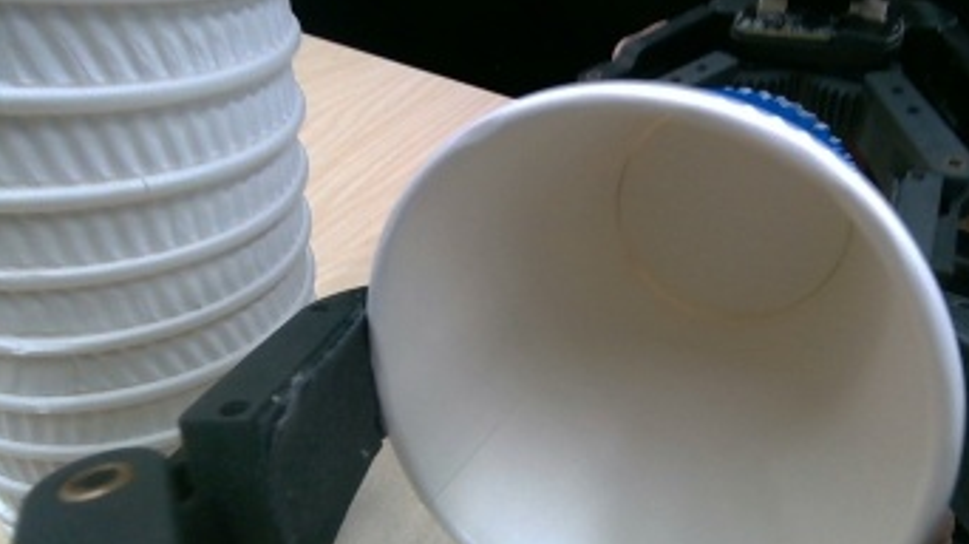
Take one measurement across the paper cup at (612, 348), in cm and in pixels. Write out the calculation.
Physical size ~ 7.0 cm
Edges: (375, 348), (956, 348)
Size in pixels = 956 - 375 = 581 px
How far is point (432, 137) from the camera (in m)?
0.447
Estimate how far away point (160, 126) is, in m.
0.096
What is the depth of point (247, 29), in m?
0.103
